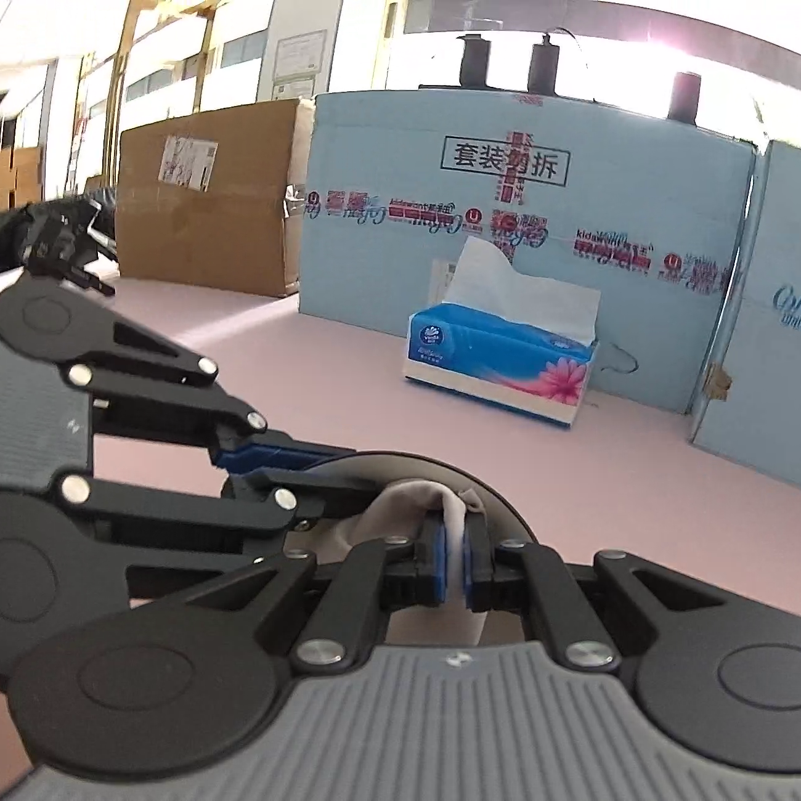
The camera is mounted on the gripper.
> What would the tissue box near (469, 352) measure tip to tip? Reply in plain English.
6.2in end to end.
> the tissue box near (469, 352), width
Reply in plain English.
Probably around 2.7in.
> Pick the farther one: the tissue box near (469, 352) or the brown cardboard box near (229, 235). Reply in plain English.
The brown cardboard box is the farther one.
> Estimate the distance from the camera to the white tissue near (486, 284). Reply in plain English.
16.4in.
